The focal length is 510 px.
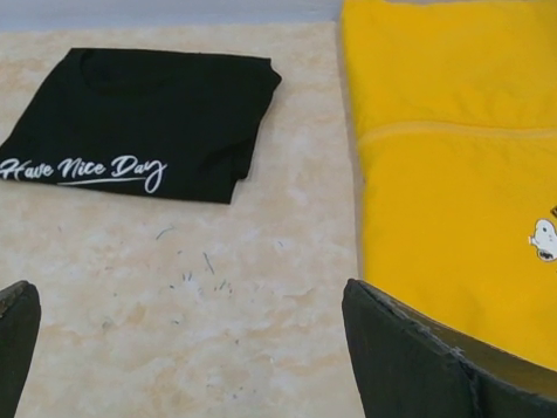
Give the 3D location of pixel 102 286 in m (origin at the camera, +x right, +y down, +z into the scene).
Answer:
(-0.156, 0.068, 0.429)

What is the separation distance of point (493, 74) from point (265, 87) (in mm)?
228

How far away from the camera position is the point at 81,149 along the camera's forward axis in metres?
0.496

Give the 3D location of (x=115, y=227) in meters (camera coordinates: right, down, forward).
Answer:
(-0.157, 0.018, 0.468)

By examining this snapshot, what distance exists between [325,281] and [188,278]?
0.384 ft

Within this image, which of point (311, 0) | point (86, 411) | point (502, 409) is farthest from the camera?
point (311, 0)

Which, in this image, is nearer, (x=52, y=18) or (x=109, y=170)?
(x=109, y=170)

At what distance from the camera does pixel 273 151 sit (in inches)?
20.82

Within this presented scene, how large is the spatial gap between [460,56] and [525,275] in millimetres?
255

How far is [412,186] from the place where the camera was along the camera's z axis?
17.85 inches

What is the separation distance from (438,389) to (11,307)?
98 millimetres

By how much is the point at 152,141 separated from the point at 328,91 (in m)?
0.211

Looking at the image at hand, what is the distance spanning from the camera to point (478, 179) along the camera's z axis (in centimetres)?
45.5

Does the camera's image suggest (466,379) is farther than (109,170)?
No

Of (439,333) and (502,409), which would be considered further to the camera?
(439,333)

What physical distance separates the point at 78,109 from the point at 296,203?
0.857ft

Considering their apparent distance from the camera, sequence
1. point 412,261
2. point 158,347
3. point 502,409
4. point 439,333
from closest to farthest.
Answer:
point 502,409, point 439,333, point 158,347, point 412,261

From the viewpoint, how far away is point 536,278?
419mm

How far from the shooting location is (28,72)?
0.620 meters

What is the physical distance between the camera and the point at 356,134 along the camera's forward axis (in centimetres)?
51.2

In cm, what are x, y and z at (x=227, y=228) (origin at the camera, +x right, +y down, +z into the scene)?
(-4.9, 1.9, 46.8)

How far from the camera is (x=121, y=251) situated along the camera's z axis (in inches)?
17.80

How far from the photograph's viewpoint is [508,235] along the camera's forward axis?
0.431 meters
